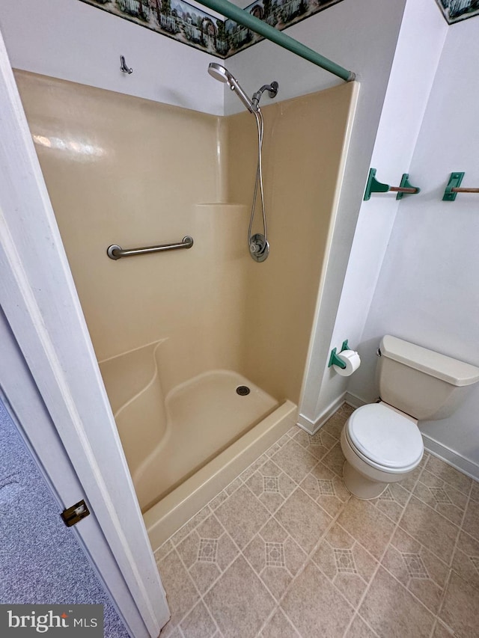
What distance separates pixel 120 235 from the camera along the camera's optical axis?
1.33m

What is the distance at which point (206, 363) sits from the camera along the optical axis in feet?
6.46

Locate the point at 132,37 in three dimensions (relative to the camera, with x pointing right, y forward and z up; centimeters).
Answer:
(-47, 112, 123)

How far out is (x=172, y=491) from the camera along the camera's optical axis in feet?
3.88

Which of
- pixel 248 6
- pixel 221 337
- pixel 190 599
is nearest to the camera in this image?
pixel 190 599

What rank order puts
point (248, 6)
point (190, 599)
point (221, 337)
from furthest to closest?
point (221, 337) > point (248, 6) > point (190, 599)

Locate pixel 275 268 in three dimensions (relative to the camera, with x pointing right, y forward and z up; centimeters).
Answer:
(21, 150, 29)

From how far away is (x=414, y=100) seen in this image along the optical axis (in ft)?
3.44

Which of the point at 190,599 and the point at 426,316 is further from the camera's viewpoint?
the point at 426,316

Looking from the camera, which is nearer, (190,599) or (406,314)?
(190,599)

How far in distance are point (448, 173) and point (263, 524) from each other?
6.00 ft

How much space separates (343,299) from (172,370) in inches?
47.2

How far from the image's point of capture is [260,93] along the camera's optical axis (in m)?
1.17

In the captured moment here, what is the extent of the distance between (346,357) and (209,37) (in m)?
1.83

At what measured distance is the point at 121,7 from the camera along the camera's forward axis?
41.4 inches

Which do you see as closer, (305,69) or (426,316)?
(305,69)

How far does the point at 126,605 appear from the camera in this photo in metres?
0.73

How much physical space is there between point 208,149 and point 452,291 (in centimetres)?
151

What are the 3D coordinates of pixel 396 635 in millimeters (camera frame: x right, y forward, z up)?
(565, 921, -1140)

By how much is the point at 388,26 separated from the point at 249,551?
80.3 inches

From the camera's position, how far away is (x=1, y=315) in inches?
13.2

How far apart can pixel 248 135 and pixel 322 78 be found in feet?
1.48

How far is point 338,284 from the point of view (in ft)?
4.06
